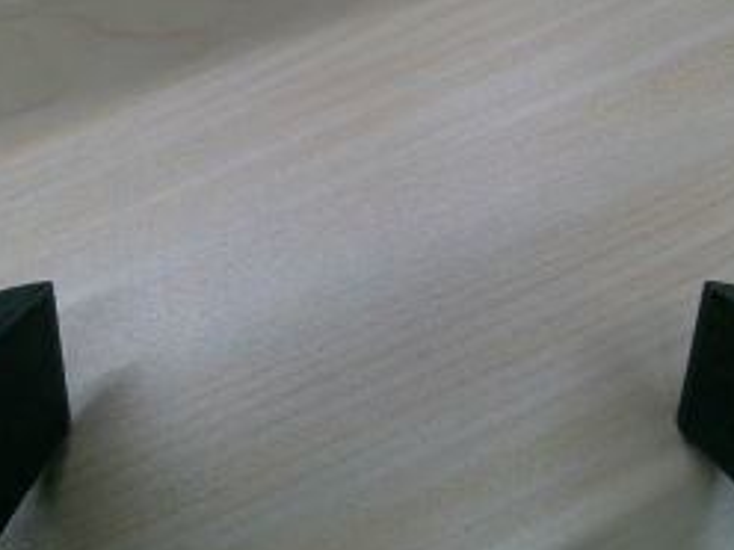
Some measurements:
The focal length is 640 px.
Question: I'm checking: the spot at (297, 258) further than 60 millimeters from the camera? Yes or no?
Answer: Yes.

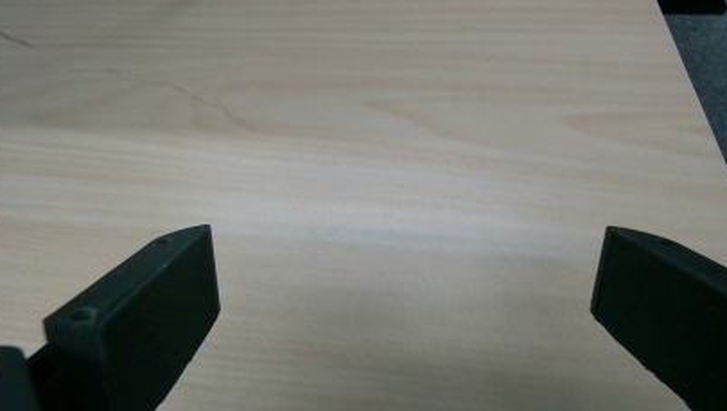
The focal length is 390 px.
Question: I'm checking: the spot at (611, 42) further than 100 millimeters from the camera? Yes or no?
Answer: Yes.

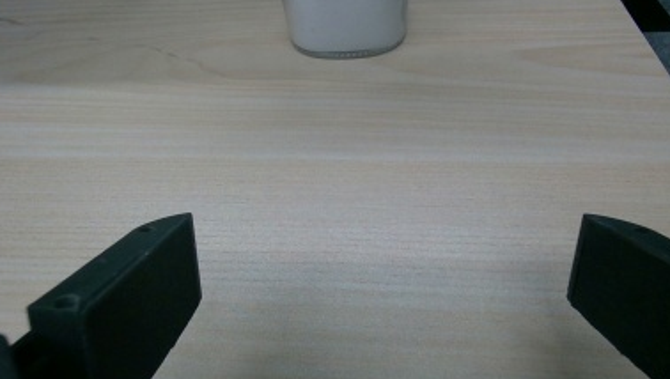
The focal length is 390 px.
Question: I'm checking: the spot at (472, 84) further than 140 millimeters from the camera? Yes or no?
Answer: Yes.

